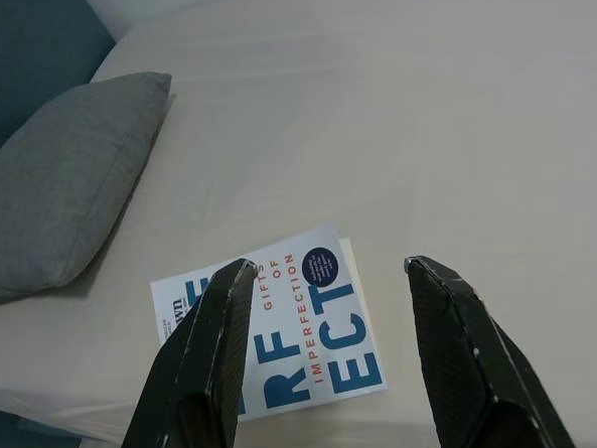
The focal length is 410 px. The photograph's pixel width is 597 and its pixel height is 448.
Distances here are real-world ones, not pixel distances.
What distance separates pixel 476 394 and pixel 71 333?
530 mm

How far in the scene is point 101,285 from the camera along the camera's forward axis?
0.515 m

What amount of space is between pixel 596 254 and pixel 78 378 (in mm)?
547

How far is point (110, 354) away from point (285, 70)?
475 mm

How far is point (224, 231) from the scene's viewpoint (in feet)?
1.585

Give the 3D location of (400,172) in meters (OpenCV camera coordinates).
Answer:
(0.113, -0.057, 0.455)

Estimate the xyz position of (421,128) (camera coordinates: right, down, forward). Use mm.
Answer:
(148, -115, 489)

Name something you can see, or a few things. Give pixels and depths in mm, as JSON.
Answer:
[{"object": "book", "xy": [279, 329], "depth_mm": 361}]

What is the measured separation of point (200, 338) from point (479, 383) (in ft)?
0.164

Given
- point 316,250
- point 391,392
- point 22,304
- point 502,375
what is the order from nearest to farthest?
point 502,375
point 391,392
point 316,250
point 22,304

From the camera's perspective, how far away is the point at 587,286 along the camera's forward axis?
13.18 inches

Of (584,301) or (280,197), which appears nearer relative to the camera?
(584,301)

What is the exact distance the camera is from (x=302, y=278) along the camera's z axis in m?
0.366

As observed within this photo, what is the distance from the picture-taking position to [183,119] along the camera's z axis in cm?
65.3

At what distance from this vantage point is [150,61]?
0.810 meters

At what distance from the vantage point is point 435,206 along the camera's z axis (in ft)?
1.363

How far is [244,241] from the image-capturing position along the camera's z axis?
1.522 ft

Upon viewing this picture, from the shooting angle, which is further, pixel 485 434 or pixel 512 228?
pixel 512 228
